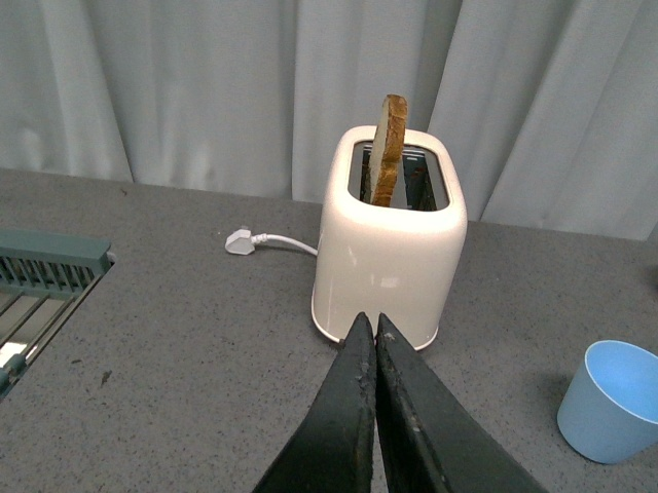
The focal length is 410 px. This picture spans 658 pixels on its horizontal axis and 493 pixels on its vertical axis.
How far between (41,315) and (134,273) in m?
0.13

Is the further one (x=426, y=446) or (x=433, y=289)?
(x=433, y=289)

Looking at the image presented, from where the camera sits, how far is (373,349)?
84mm

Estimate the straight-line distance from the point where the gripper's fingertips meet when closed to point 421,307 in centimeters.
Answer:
29.4

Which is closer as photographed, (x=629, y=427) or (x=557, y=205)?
(x=629, y=427)

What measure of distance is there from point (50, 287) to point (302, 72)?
451 millimetres

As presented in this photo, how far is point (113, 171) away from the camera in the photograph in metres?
0.69

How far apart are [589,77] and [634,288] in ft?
0.94

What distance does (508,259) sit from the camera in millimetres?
586

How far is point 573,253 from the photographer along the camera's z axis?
610 millimetres

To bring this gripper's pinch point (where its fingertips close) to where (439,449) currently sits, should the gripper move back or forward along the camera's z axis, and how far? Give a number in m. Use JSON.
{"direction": "back", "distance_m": 0.041}

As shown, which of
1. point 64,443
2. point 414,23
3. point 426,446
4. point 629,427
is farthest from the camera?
point 414,23

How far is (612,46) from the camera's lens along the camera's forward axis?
0.49 meters

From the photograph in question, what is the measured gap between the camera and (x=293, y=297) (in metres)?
0.49

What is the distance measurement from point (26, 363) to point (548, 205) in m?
0.70

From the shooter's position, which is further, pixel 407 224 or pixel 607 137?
pixel 607 137

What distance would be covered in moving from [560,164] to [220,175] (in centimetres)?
52.0

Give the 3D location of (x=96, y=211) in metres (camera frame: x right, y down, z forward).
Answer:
(-0.353, -0.063, 0.620)

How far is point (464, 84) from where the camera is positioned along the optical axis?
1.747ft

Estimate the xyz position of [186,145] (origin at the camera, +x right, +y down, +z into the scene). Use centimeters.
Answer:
(-22.7, -17.2, 65.6)

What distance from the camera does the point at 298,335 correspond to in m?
0.44

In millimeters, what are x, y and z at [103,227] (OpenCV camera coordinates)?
(-324, -36, 588)

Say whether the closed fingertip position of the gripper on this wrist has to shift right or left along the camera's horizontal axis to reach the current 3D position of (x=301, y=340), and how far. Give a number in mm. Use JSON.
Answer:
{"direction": "left", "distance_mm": 39}

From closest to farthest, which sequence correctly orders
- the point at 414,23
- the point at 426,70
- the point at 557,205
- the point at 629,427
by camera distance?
the point at 629,427
the point at 414,23
the point at 426,70
the point at 557,205

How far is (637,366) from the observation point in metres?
0.34

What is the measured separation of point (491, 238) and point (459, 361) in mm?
262

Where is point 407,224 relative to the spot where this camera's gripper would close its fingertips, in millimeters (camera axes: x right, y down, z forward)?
(55, -41, 234)
